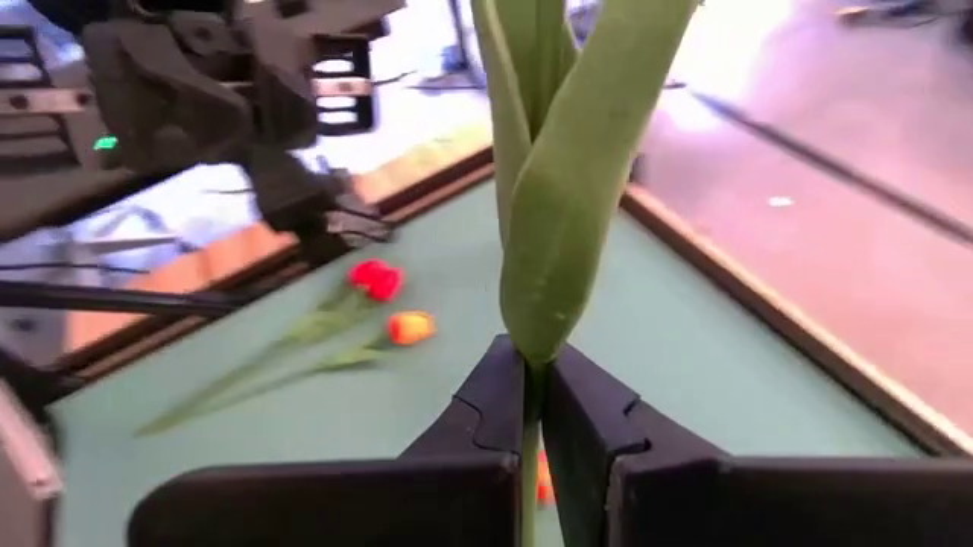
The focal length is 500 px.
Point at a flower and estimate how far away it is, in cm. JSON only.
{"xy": [411, 324], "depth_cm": 56.4}
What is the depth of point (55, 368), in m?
0.59
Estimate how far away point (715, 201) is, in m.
1.84
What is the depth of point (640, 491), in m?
0.05
